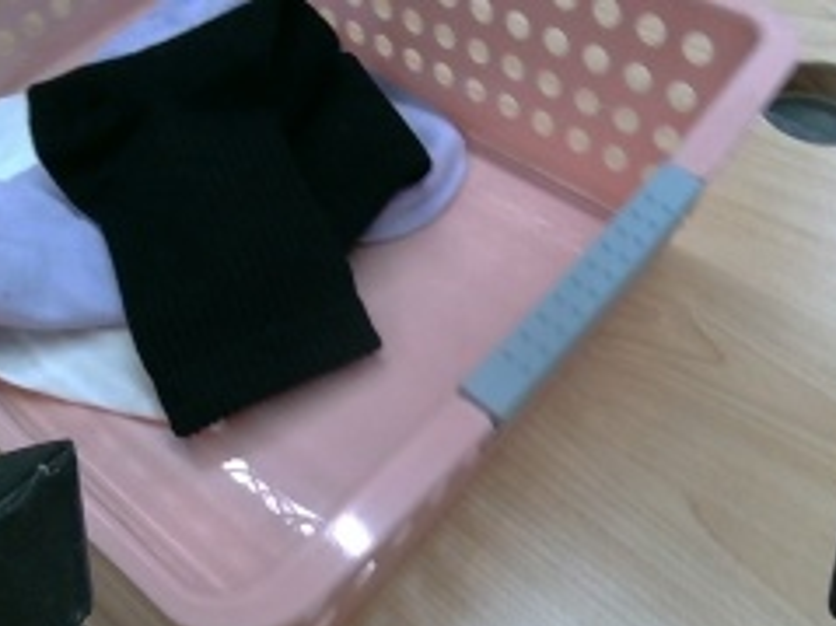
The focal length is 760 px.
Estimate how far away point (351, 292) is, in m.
0.246
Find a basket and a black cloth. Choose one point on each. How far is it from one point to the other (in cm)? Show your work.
Basket: pixel (260, 515), depth ≈ 22.9 cm
Black cloth: pixel (229, 148), depth ≈ 25.7 cm
Offset in the image plane ≈ 12.2 cm
Depth offset = 25.7 − 22.9 = 2.8 cm
Total distance = √(offset in the image plane² + depth offset²) = √(12.2² + 2.8²) = 12.5 cm
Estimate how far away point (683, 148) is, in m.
0.177
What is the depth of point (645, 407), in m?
0.239
